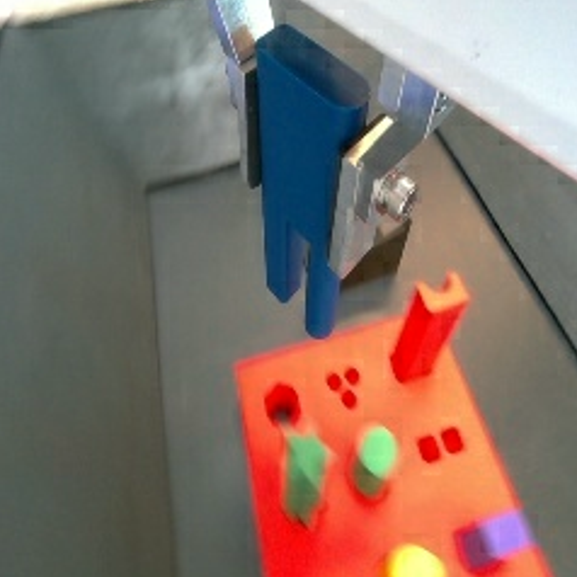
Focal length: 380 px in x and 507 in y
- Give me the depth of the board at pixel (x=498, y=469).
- About 360 mm.
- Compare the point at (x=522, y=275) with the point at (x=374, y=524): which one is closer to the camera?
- The point at (x=374, y=524).
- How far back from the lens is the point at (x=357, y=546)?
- About 329 mm.
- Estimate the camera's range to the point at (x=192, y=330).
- About 482 mm.
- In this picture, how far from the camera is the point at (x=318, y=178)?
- About 128 mm.
